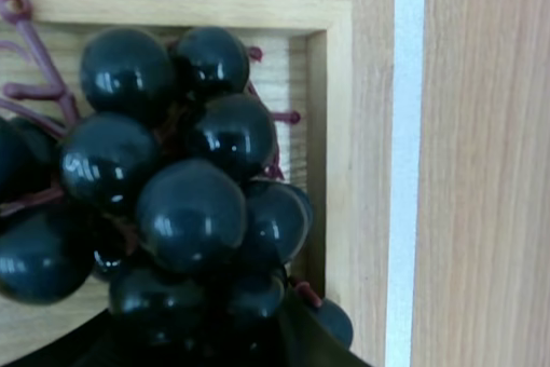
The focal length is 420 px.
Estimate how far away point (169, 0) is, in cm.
10.2
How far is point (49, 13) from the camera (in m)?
0.095
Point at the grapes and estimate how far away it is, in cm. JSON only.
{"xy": [177, 203], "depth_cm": 7.2}
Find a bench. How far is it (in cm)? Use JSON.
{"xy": [500, 199], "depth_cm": 17.1}
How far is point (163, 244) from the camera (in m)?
0.072
